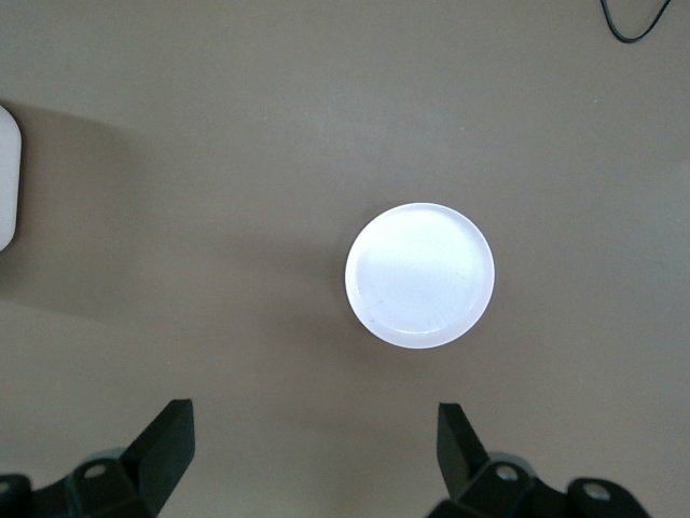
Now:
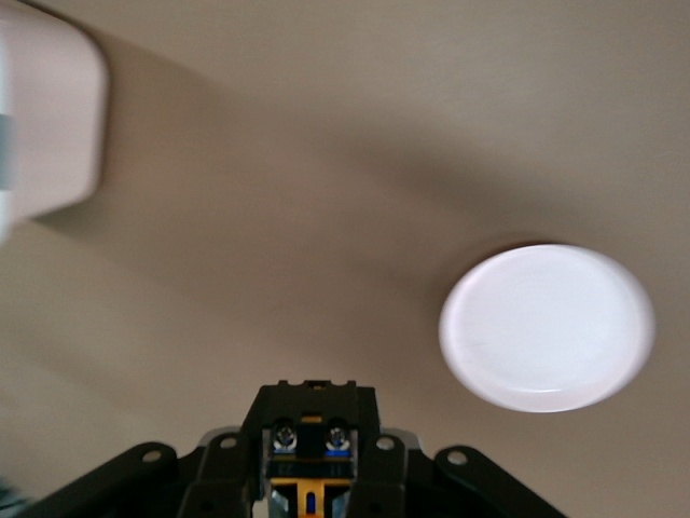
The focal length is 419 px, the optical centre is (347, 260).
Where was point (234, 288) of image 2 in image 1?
[162, 306]
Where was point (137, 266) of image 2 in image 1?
[63, 307]
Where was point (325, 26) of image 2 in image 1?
[207, 74]
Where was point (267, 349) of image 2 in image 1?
[202, 358]
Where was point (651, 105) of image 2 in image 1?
[446, 95]
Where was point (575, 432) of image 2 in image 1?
[474, 359]
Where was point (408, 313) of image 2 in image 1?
[318, 290]
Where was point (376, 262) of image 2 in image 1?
[283, 252]
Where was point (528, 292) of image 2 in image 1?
[405, 247]
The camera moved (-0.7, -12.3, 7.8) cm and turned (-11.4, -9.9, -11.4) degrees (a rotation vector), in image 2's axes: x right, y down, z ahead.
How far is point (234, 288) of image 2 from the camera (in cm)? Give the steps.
Same point in image 1: (162, 306)
Lens distortion: small
Corrected for the turn = (162, 306) rotated by (11.4, 9.9, 11.4) degrees = (245, 194)
Disparity in y = 194 − 288 = -94 px
Pixels from centre = 194 − 260 = -66 px
Depth = (focal length × move down − pixels from centre × move ahead) / disparity = (419 × (-12.3) − (-66) × 7.8) / (-94) = (-5153.7 − (-514.8)) / (-94) = -4638.9 / (-94) = 49.3 cm
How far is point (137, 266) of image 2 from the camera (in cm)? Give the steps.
Same point in image 1: (63, 307)
Lens distortion: small
Corrected for the turn = (63, 307) rotated by (11.4, 9.9, 11.4) degrees = (161, 178)
Disparity in y = 178 − 266 = -88 px
Pixels from centre = 178 − 260 = -82 px
Depth = (focal length × move down − pixels from centre × move ahead) / disparity = (419 × (-12.3) − (-82) × 7.8) / (-88) = (-5153.7 − (-639.6)) / (-88) = -4514.1 / (-88) = 51.3 cm
